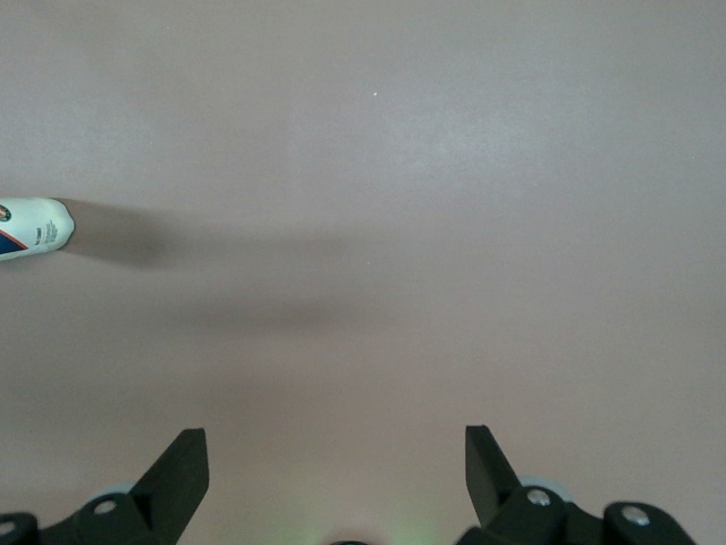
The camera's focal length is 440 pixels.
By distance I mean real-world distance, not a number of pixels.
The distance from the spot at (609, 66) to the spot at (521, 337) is 36.6 centimeters.
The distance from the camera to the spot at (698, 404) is 63.1 centimeters.
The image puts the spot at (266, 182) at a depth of 58.1 centimeters.
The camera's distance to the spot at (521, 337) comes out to 61.7 centimeters.
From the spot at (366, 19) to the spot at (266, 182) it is 23.7 centimeters.
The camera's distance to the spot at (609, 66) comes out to 54.0 centimeters.
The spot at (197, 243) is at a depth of 60.1 centimeters.
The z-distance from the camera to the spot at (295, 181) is 58.0 centimeters.
